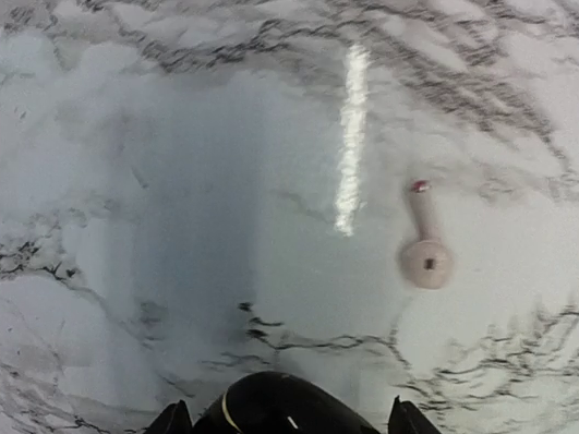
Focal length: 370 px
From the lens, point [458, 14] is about 11.4 cm away.
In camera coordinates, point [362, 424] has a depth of 8.2 cm.
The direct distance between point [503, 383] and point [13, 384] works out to 21.2 cm.
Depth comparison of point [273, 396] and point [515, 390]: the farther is point [515, 390].
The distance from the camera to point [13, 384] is 11.9 cm.
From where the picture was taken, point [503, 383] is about 12.5 cm away.
